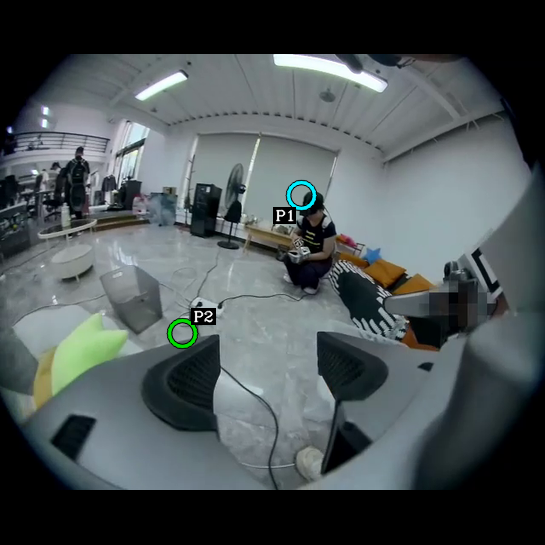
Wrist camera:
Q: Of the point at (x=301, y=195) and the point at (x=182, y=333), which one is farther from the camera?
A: point at (x=301, y=195)
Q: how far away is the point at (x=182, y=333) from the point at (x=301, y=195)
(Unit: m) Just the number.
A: 2.91
